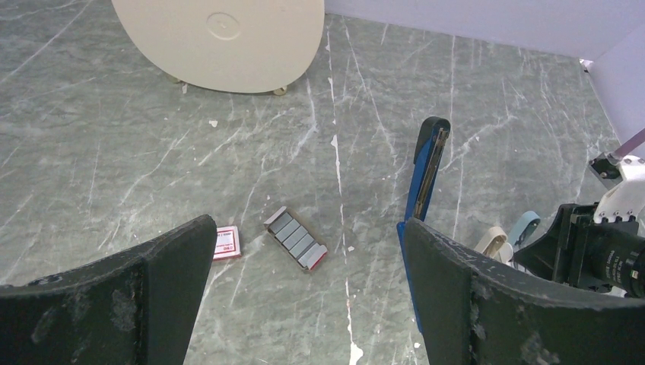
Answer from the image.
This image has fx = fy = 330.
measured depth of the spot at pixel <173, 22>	365 millimetres.
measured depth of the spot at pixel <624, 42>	715 millimetres.
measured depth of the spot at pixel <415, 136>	543 millimetres.
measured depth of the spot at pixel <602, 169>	338 millimetres.
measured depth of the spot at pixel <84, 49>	469 millimetres.
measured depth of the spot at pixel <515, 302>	63 millimetres.
